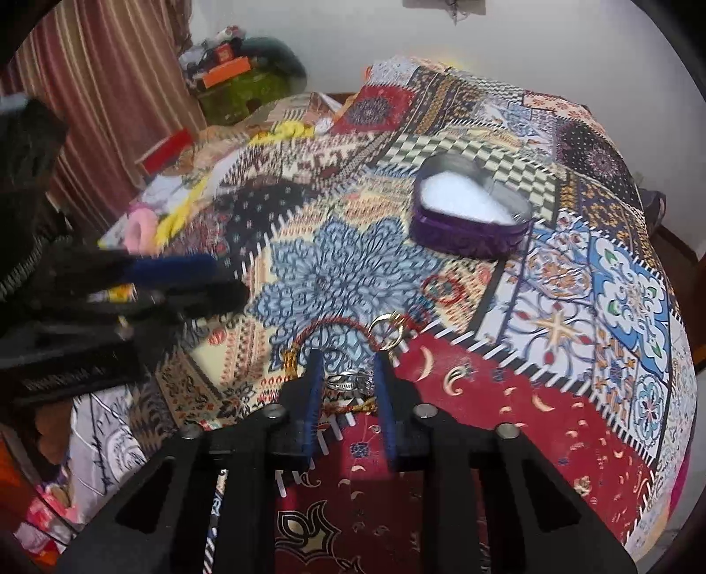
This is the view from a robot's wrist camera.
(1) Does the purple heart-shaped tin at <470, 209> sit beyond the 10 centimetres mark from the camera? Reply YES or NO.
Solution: YES
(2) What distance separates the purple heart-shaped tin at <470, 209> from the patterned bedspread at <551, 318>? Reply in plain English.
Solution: Approximately 9.7 centimetres.
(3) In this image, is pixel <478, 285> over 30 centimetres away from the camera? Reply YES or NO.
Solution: NO
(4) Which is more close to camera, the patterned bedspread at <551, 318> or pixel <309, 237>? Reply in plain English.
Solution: It's the patterned bedspread at <551, 318>.
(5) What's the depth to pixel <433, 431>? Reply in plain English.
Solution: Around 6.8 centimetres.
